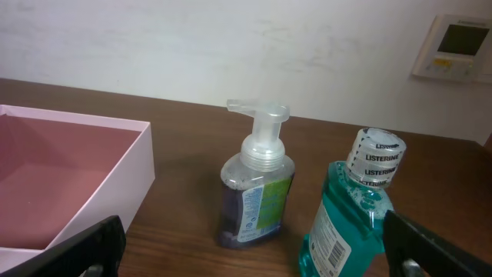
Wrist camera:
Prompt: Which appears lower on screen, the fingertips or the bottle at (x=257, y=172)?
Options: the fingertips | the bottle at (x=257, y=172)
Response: the fingertips

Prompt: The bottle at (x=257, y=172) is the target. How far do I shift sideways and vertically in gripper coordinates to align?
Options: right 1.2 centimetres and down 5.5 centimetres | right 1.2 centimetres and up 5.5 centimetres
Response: right 1.2 centimetres and down 5.5 centimetres

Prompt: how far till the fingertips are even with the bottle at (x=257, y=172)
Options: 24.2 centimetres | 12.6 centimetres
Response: 12.6 centimetres

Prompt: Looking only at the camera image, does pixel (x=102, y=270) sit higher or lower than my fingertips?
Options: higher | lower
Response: lower

